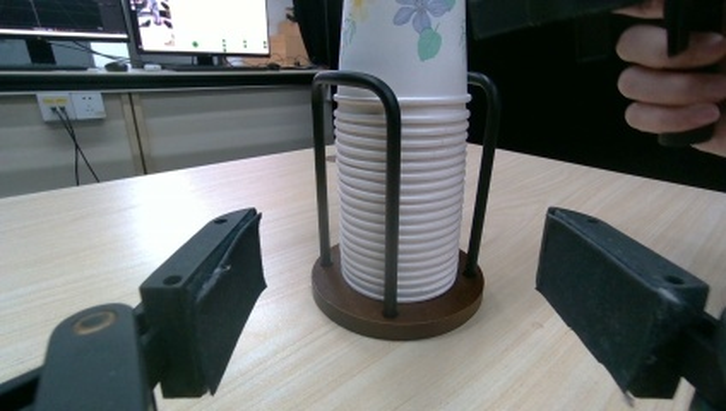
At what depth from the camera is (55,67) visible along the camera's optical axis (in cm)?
131.0

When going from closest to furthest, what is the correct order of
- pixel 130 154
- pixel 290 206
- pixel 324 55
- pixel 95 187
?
pixel 290 206, pixel 95 187, pixel 130 154, pixel 324 55

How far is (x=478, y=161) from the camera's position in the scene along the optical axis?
1.748 ft

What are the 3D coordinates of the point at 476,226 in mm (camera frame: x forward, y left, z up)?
(217, -66, -12)

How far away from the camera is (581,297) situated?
8.1cm

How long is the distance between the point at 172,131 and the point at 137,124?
4.74 inches

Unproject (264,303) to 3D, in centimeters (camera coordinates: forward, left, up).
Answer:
(22.1, 5.9, -5.8)

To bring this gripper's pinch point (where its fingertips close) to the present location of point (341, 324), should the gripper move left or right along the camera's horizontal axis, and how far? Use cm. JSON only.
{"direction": "left", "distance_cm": 2.1}

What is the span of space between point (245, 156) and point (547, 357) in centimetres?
164.7

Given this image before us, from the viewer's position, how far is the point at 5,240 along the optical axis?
290 millimetres

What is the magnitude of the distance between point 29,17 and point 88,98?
44.2cm

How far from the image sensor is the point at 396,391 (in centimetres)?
16.4

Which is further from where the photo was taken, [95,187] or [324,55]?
[324,55]

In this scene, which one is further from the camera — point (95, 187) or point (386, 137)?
point (95, 187)

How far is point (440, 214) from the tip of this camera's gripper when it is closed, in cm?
8.4

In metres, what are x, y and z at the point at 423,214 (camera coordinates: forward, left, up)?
(0.187, -0.030, -0.005)

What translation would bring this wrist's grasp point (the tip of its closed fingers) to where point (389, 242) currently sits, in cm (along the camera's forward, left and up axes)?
(6.5, -0.3, -1.0)

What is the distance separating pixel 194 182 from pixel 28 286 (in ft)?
0.717

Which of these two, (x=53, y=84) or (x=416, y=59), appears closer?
(x=416, y=59)

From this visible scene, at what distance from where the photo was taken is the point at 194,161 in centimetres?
153.7

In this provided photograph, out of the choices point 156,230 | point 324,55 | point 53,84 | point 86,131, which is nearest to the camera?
point 156,230

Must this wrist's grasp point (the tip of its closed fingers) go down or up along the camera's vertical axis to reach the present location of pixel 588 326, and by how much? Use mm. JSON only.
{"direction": "down", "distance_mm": 19}

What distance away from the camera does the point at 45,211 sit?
344mm

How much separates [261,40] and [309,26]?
24.2cm

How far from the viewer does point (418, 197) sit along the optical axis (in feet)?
0.600

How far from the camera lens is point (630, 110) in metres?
0.209

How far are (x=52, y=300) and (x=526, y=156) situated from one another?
1.880 ft
